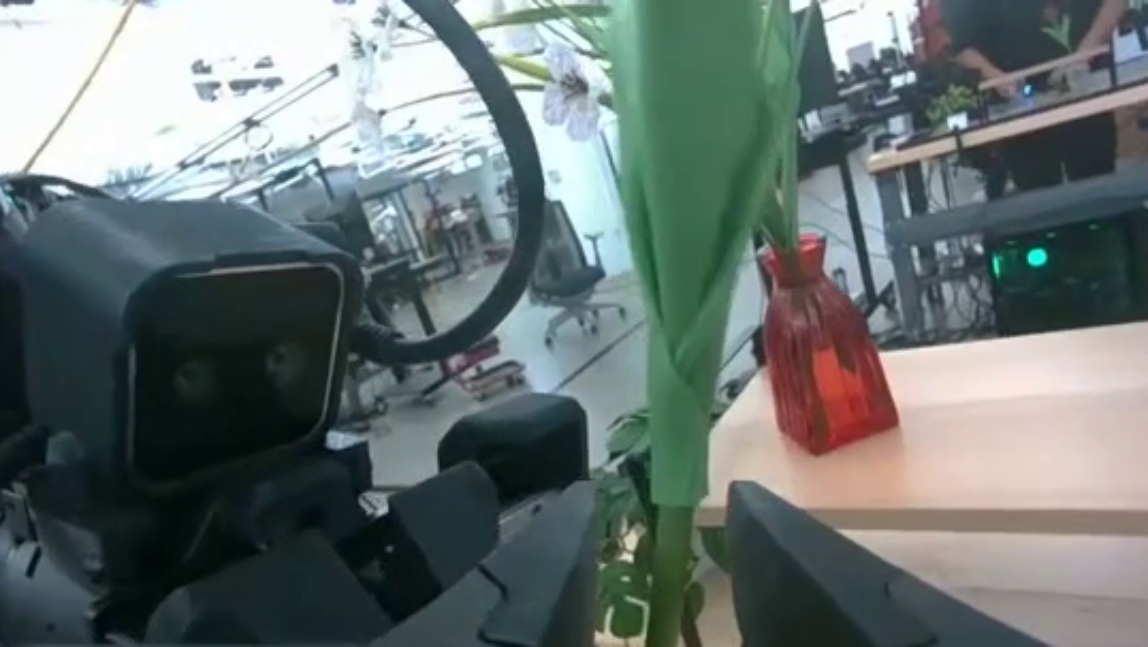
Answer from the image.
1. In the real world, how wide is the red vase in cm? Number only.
5.5
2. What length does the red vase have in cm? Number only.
9.8
